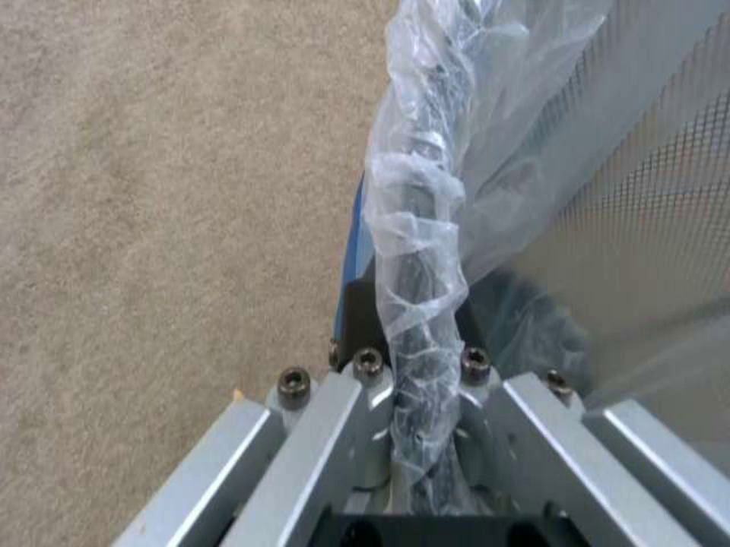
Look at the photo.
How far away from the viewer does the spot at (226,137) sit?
about 14.4 inches

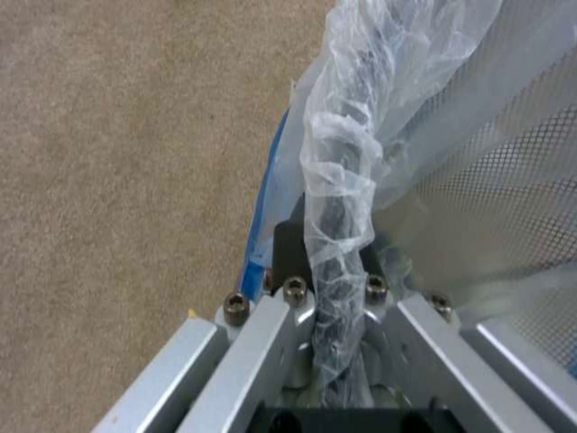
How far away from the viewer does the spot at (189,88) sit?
about 14.4 inches

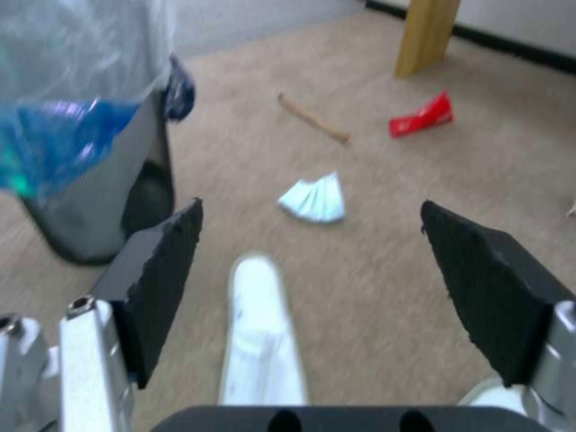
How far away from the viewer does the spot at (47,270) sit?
about 18.1 inches

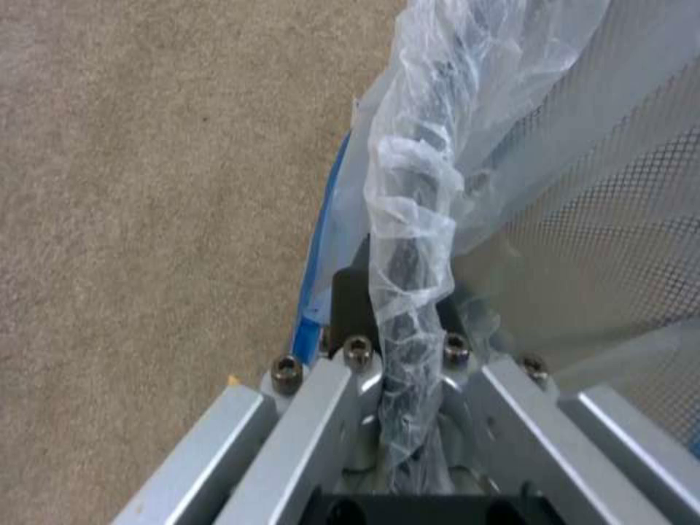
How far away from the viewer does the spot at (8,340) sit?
about 10.5 inches

